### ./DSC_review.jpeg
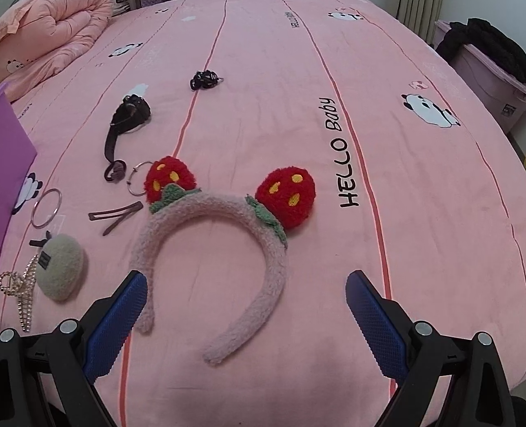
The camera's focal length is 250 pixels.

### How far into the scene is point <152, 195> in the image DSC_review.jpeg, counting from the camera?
24.6 cm

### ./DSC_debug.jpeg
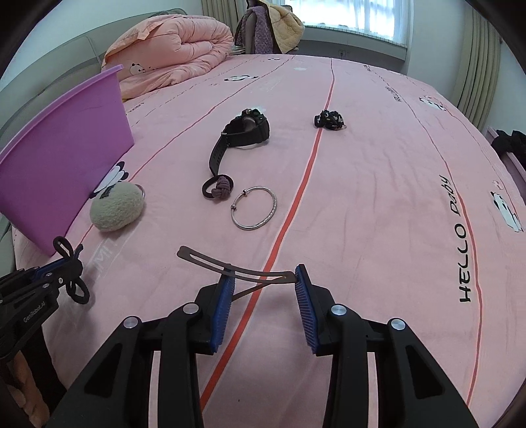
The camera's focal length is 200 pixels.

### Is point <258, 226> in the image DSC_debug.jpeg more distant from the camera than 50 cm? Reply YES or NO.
NO

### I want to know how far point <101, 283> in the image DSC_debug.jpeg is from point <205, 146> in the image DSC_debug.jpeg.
24.5 cm

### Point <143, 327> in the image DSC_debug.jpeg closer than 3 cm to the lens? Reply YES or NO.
NO

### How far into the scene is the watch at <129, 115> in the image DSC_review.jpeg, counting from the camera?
37.0 cm

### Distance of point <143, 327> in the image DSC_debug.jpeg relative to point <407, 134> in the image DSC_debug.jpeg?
46.9 cm

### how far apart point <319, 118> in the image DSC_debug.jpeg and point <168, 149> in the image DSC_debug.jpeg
26.3 cm

